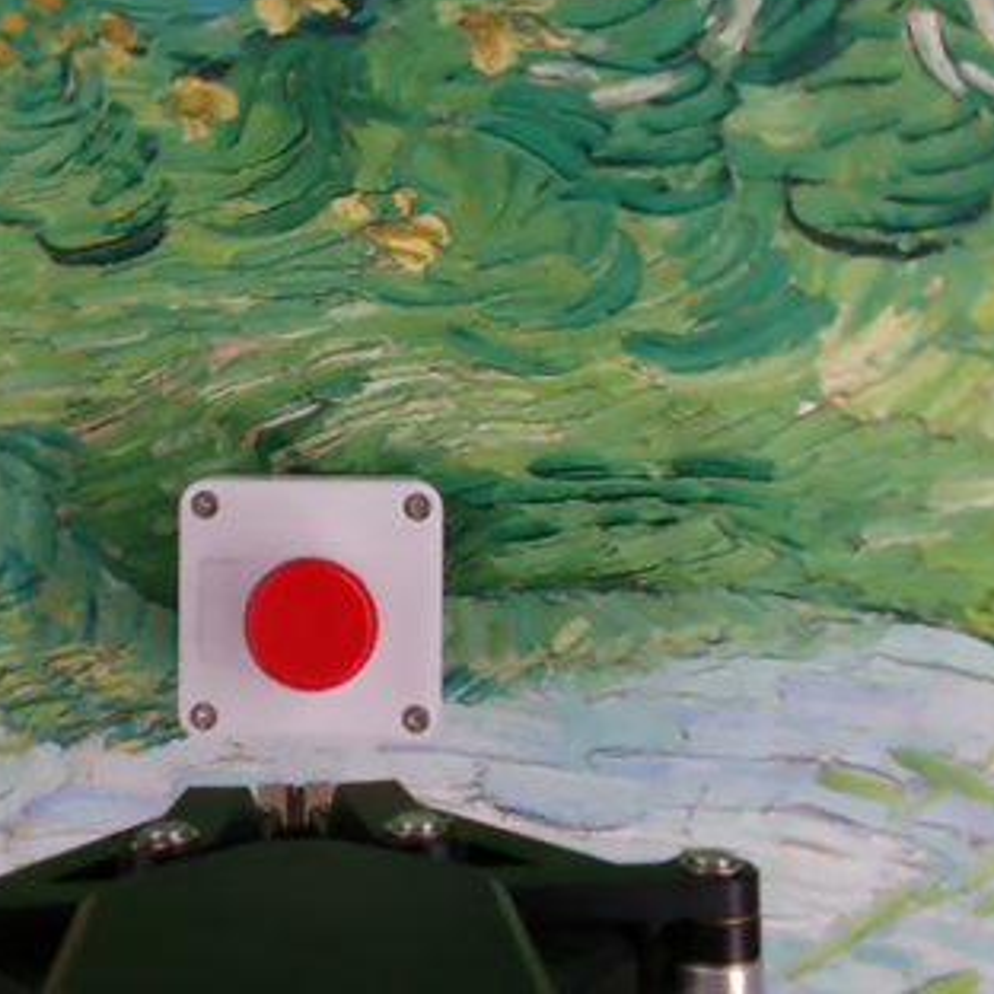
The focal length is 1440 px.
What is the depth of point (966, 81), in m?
0.45
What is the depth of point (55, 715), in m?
0.47
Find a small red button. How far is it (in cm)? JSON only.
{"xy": [313, 622], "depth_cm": 37.0}
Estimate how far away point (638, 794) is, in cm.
46.1
